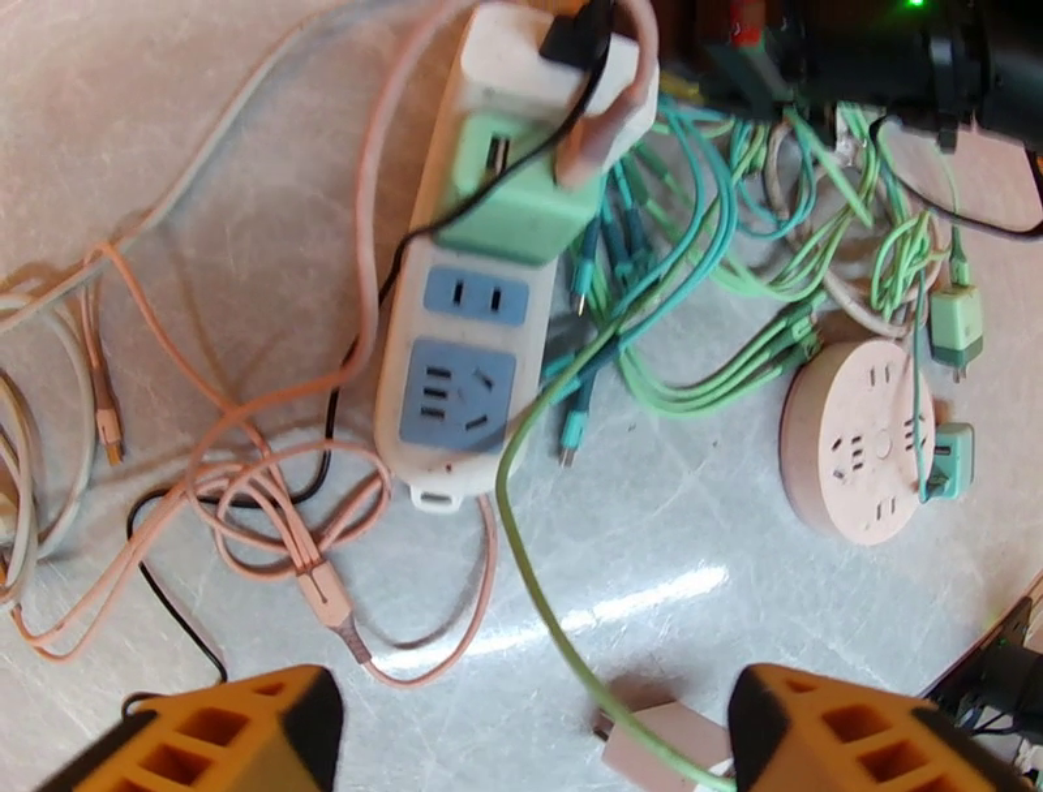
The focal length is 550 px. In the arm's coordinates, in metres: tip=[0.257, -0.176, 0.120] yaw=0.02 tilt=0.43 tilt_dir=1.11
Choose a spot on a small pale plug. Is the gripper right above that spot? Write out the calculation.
Small pale plug: pixel (681, 724)
Spot straight below the gripper: (464, 522)
Offset right in the image ≈ 0.089 m
Offset up in the image ≈ -0.096 m
Image right, in the arm's axes = (cos(yaw), sin(yaw)) = (cos(0.02), sin(0.02)) = (1.000, 0.020)
Image up, in the arm's axes = (-sin(yaw), cos(yaw)) = (-0.020, 1.000)
Move = offset right × image right + offset up × image up = 0.089 × (1.000, 0.020) + (-0.096) × (-0.020, 1.000) = (0.091, -0.094) m
Target = tip + move = (0.257, -0.176) + (0.091, -0.094) = (0.348, -0.270) m
Length of the move = √(0.091² + (-0.094)²) = 0.131 m
Lined up (within 0.02 m)? 0.131 ≥ 0.02, so no
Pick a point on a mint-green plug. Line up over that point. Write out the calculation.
Mint-green plug: pixel (522, 196)
Spot straight below the gripper: (464, 522)
Offset right in the image ≈ 0.008 m
Offset up in the image ≈ 0.100 m
Image right, in the arm's axes = (cos(yaw), sin(yaw)) = (cos(0.02), sin(0.02)) = (1.000, 0.020)
Image up, in the arm's axes = (-sin(yaw), cos(yaw)) = (-0.020, 1.000)
Move = offset right × image right + offset up × image up = 0.008 × (1.000, 0.020) + 0.100 × (-0.020, 1.000) = (0.006, 0.100) m
Target = tip + move = (0.257, -0.176) + (0.006, 0.100) = (0.263, -0.076) m
Length of the move = √(0.006² + 0.100²) = 0.100 m
Lined up before moving (within 0.02 m)? 0.100 ≥ 0.02, so no
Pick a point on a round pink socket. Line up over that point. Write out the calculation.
Round pink socket: pixel (854, 437)
Spot straight below the gripper: (464, 522)
Offset right in the image ≈ 0.172 m
Offset up in the image ≈ 0.029 m
Image right, in the arm's axes = (cos(yaw), sin(yaw)) = (cos(0.02), sin(0.02)) = (1.000, 0.020)
Image up, in the arm's axes = (-sin(yaw), cos(yaw)) = (-0.020, 1.000)
Move = offset right × image right + offset up × image up = 0.172 × (1.000, 0.020) + 0.029 × (-0.020, 1.000) = (0.171, 0.032) m
Target = tip + move = (0.257, -0.176) + (0.171, 0.032) = (0.428, -0.144) m
Length of the move = √(0.171² + 0.032²) = 0.174 m
Lined up before moving (within 0.02 m)? 0.174 ≥ 0.02, so no
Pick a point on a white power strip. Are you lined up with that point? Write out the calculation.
White power strip: pixel (456, 339)
Spot straight below the gripper: (464, 522)
Offset right in the image ≈ -0.005 m
Offset up in the image ≈ 0.064 m
Image right, in the arm's axes = (cos(yaw), sin(yaw)) = (cos(0.02), sin(0.02)) = (1.000, 0.020)
Image up, in the arm's axes = (-sin(yaw), cos(yaw)) = (-0.020, 1.000)
Move = offset right × image right + offset up × image up = -0.005 × (1.000, 0.020) + 0.064 × (-0.020, 1.000) = (-0.006, 0.064) m
Target = tip + move = (0.257, -0.176) + (-0.006, 0.064) = (0.251, -0.112) m
Length of the move = √((-0.006)² + 0.064²) = 0.064 m
Lined up (within 0.02 m)? 0.064 ≥ 0.02, so no
